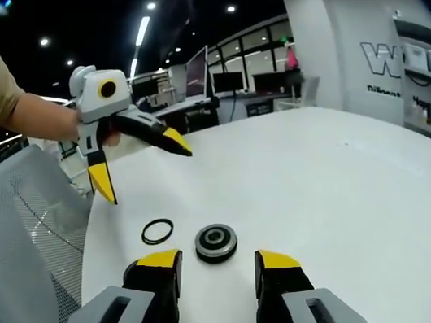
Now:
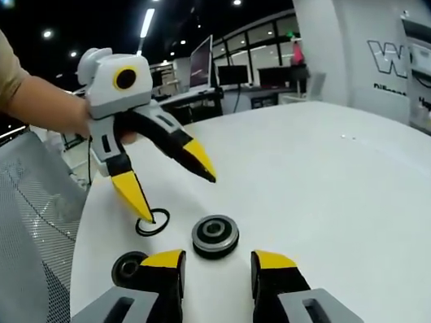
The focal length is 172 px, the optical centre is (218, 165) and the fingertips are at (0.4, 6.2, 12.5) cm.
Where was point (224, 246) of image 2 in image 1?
[224, 251]
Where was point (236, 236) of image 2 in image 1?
[234, 242]
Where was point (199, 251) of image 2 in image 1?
[201, 257]
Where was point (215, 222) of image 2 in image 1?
[216, 230]
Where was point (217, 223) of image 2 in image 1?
[217, 231]
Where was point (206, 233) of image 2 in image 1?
[207, 240]
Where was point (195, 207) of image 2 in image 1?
[197, 216]
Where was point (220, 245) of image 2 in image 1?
[221, 251]
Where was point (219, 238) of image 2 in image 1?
[219, 245]
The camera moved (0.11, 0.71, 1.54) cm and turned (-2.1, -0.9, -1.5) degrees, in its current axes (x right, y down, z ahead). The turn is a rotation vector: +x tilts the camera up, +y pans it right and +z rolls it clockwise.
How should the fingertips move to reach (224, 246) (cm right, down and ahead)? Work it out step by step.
Match in image 1: (224, 251)
Lens distortion: small
Corrected for the turn = (224, 251) rotated by (2.1, 0.9, 1.5) degrees = (224, 243)
Shift in y = 243 - 246 = -3 px, too small to triangulate
Estimated depth: about 13.1 cm
Right of the camera: about 0.5 cm
Down from the camera: about 6.6 cm
From the fingertips = (right, down, depth) - fingertips = (0.5, 6.6, 13.1) - (0.4, 6.2, 12.5) = (0.1, 0.4, 0.6) cm
Between the fingers? maybe
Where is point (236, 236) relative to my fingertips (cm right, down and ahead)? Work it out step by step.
Match in image 1: (234, 242)
Lens distortion: small
Corrected for the turn = (234, 242) rotated by (2.1, 0.9, 1.5) degrees = (235, 235)
Shift in x = 235 - 236 = -1 px, too small to triangulate
Estimated depth: about 14.0 cm
Right of the camera: about 1.6 cm
Down from the camera: about 6.1 cm
From the fingertips = (right, down, depth) - fingertips = (1.6, 6.1, 14.0) - (0.4, 6.2, 12.5) = (1.2, -0.1, 1.5) cm
Between the fingers? maybe
